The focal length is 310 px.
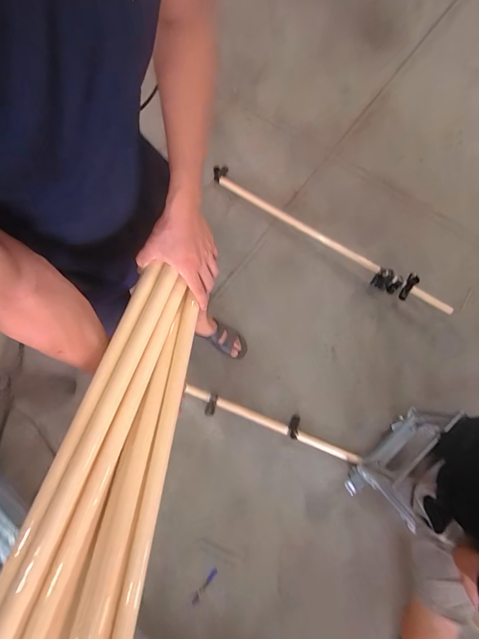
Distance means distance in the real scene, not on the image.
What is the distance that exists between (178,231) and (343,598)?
4.457ft

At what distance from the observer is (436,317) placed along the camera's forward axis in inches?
53.32

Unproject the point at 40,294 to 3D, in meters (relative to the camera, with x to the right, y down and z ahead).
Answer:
(-0.250, -0.031, 0.395)

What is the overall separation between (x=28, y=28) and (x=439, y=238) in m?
1.673

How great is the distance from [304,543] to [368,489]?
30.9 cm

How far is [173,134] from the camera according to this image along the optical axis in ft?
1.468

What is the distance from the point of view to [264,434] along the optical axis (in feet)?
4.033

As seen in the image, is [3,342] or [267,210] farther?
[267,210]

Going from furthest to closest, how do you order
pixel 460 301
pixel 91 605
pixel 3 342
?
pixel 460 301 → pixel 3 342 → pixel 91 605

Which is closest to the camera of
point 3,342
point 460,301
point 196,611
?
point 196,611

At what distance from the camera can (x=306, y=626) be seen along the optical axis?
1098mm

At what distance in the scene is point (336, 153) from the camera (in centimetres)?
170.7

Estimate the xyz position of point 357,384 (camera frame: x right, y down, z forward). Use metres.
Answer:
(0.477, 0.262, 1.265)

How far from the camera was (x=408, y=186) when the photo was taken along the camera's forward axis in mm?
1621

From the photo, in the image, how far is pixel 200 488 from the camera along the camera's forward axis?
3.839ft

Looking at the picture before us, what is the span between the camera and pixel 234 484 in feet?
3.904

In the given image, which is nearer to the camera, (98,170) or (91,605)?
(98,170)

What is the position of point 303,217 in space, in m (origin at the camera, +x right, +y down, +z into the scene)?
(0.306, -0.491, 1.508)

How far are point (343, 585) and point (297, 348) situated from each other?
85.4cm

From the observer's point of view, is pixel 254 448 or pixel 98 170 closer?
pixel 98 170

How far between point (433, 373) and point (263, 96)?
1.851 m

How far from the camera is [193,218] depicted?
49.2cm

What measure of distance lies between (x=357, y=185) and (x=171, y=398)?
1.584 metres
